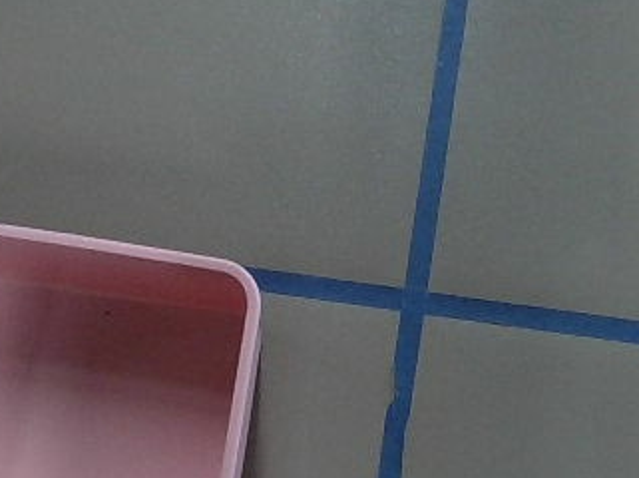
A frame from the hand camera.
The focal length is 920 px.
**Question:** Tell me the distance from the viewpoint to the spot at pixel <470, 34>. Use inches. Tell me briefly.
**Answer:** It's about 16.7 in away.

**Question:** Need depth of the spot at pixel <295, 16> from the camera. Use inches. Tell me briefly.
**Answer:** Approximately 16.9 in.

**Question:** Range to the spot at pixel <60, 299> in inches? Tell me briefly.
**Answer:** The depth is 16.1 in.

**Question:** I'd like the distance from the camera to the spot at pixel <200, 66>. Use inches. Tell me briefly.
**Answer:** I'd estimate 16.8 in.

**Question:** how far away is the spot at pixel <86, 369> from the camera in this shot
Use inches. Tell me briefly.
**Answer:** Looks like 15.9 in.

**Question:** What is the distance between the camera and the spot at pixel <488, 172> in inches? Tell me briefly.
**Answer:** Approximately 16.3 in.

